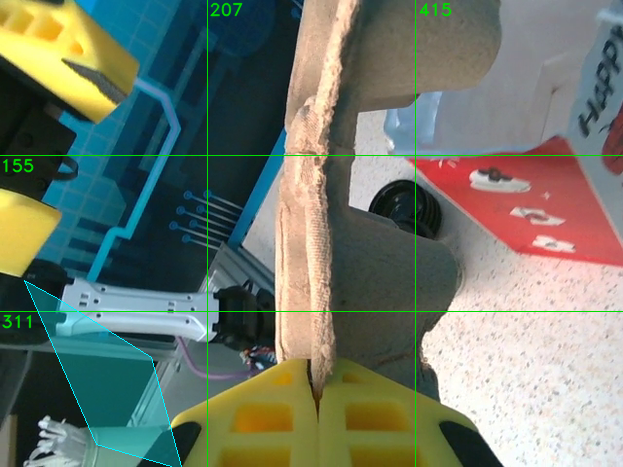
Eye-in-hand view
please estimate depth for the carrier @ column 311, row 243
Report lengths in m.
The depth is 0.076 m.

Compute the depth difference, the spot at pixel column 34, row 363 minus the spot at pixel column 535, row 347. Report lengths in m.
Roughly 1.702 m farther from the camera.

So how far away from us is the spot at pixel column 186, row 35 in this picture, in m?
0.703 m or so.

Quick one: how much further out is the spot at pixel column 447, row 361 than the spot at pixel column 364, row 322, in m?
Roughly 0.361 m.

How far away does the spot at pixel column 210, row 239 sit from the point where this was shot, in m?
It's about 0.883 m away.

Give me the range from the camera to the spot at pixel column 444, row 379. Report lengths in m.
Its depth is about 0.448 m.

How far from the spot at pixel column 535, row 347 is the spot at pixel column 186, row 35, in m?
Just about 0.745 m.

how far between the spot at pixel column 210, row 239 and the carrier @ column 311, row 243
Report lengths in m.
Close to 0.841 m.

